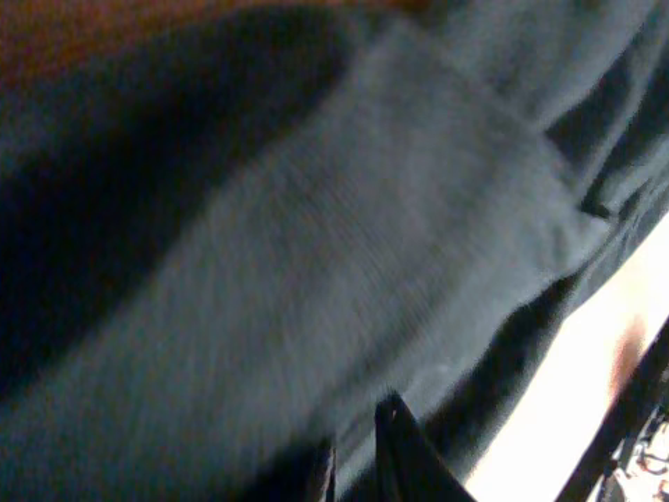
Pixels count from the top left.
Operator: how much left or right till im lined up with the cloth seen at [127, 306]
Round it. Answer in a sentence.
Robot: The left-right offset of the cloth seen at [127, 306] with respect to the end effector is 4 cm to the left.
